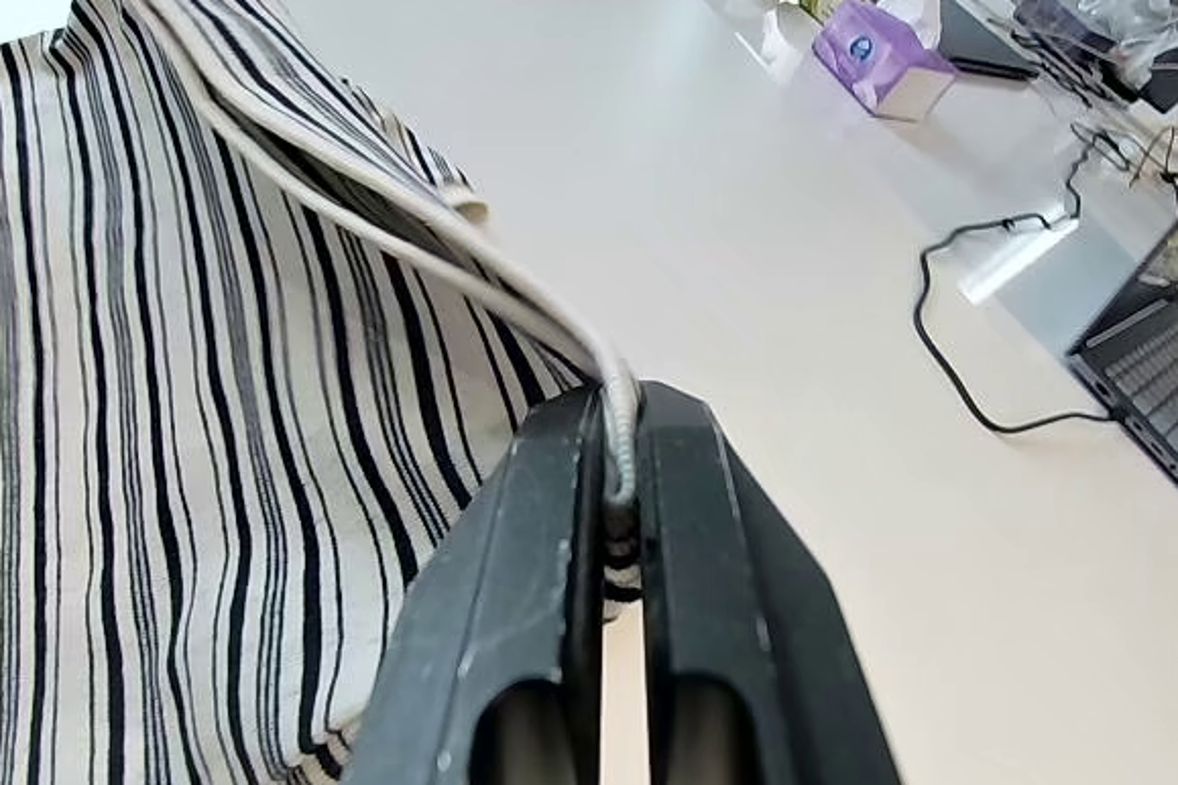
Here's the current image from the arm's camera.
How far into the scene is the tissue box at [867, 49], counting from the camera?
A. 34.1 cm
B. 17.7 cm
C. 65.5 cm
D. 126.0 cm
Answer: C.
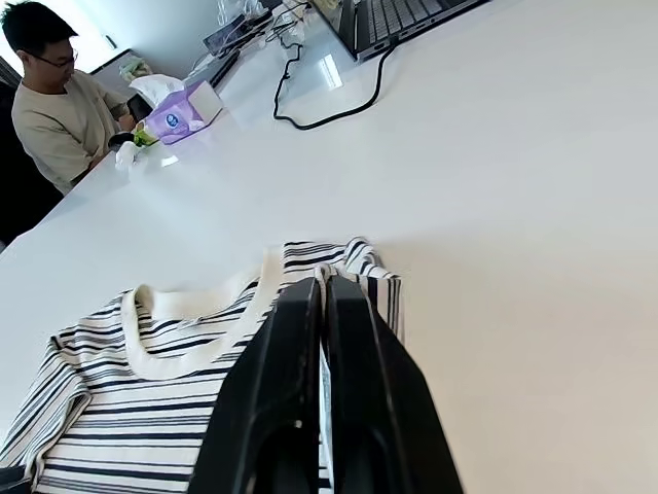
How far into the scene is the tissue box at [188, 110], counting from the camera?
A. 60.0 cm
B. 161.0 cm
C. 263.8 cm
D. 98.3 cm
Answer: A.
